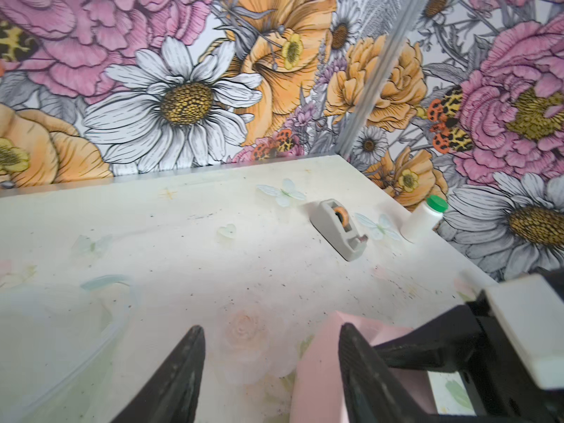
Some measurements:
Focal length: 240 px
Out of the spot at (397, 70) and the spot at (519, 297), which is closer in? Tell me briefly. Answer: The spot at (519, 297), by the look of it.
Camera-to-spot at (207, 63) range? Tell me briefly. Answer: Estimated at 42.8 cm.
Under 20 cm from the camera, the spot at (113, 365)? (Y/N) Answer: N.
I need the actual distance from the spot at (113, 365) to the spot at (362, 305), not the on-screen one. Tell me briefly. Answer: My estimate is 34.4 cm.
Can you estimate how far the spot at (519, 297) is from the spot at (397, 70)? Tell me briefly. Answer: Approximately 76.4 cm.
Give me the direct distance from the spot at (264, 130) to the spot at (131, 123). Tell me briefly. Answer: Straight line: 30.7 cm.
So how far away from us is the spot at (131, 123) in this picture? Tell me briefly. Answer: 41.5 cm from the camera.
